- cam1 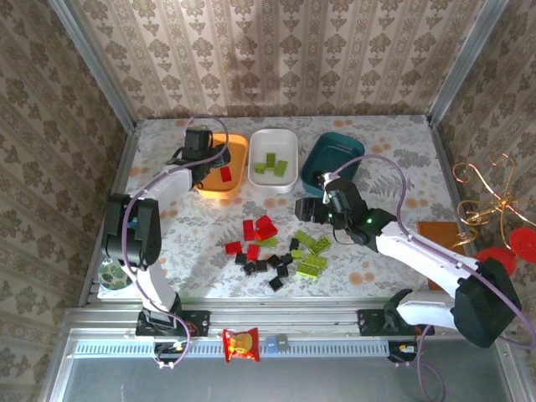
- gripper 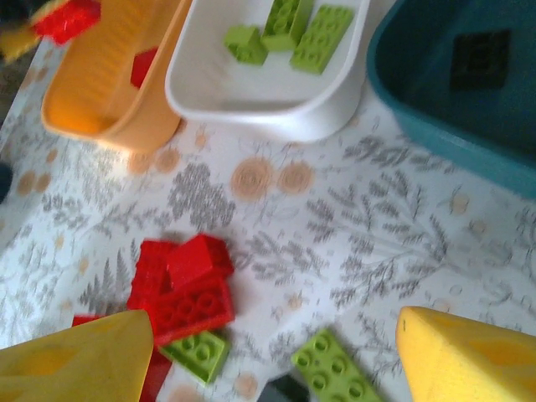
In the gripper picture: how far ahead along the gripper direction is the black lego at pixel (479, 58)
0.159 metres
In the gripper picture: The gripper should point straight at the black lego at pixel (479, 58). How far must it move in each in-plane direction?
right: 0.136 metres, up: 0.066 metres
